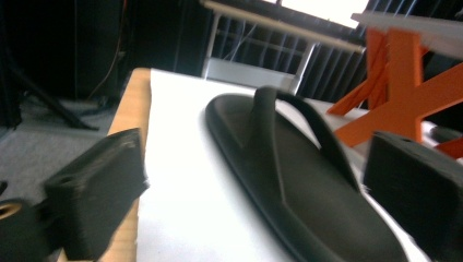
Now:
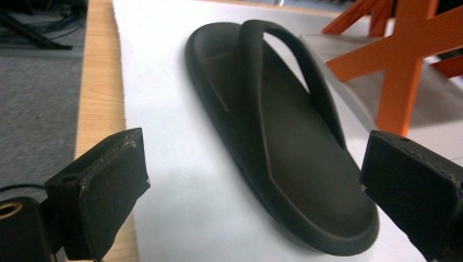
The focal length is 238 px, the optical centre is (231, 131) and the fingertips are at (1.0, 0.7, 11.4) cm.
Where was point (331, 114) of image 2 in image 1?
[342, 160]
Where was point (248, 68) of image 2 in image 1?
[262, 114]
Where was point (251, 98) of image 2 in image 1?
[266, 135]
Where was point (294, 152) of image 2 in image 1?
[307, 189]
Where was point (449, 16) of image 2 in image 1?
[436, 80]
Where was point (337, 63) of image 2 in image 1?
[345, 130]
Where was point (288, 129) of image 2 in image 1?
[301, 171]
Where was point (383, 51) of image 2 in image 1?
[384, 115]
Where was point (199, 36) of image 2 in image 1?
[219, 99]
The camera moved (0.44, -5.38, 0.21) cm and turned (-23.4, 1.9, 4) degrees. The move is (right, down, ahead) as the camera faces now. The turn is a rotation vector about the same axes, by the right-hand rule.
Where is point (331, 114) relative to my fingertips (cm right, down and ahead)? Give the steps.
Match in image 1: (342, 160)
Lens distortion: small
Without the rotation = (342, 160) rotated by (23.4, -1.9, -4) degrees = (335, 53)
Parallax in y = 53 − 114 = -61 px
Pixels from centre = 53 − 131 = -78 px
Depth = (focal length × move down − pixels from centre × move ahead) / parallax = (238 × (-5.38) − (-78) × 0.21) / (-61) = (-1280.44 − (-16.38)) / (-61) = -1264.06 / (-61) = 20.7 cm
Right of the camera = (x − centre x) × depth / focal length = (331 − 231) × 20.7 / 238 = 8.7 cm
Down from the camera = (y − centre y) × depth / focal length = (114 − 131) × 20.7 / 238 = -1.5 cm
Offset = (right, down, depth) − fingertips = (8.7, -1.5, 20.7) − (1.0, 0.7, 11.4) = (7.7, -2.2, 9.3) cm
Would the fingertips close on that exact spot? no
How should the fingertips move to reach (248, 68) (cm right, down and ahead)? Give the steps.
Match in image 1: (262, 114)
Lens distortion: small
Without the rotation = (262, 114) rotated by (23.4, -1.9, -4) degrees = (252, 5)
Parallax in y = 5 − 68 = -63 px
Pixels from centre = 5 − 131 = -126 px
Depth = (focal length × move down − pixels from centre × move ahead) / parallax = (238 × (-5.38) − (-126) × 0.21) / (-63) = (-1280.44 − (-26.46)) / (-63) = -1253.98 / (-63) = 19.9 cm
Right of the camera = (x − centre x) × depth / focal length = (248 − 231) × 19.9 / 238 = 1.4 cm
Down from the camera = (y − centre y) × depth / focal length = (68 − 131) × 19.9 / 238 = -5.3 cm
Offset = (right, down, depth) − fingertips = (1.4, -5.3, 19.9) − (1.0, 0.7, 11.4) = (0.4, -6.0, 8.5) cm
Would the fingertips close on that exact spot? no
